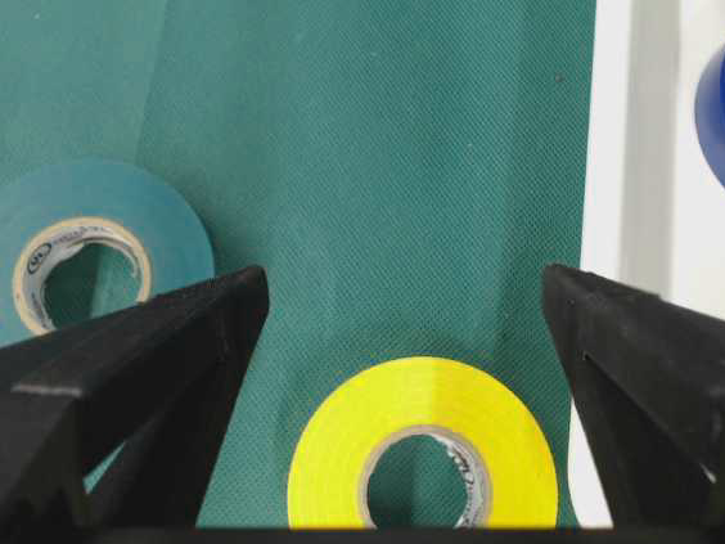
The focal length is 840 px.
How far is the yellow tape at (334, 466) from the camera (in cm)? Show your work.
Actual span ≈ 6.8 cm
Opposite edges: (298, 443), (546, 441)
Apparent span = √((546 − 298)² + (443 − 441)²) = 248 px
Depth = focal length × actual span / apparent span = 840 × 6.8 / 248 = 23.0 cm
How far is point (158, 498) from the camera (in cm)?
11.8
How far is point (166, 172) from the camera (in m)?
0.255
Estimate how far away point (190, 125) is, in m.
0.259
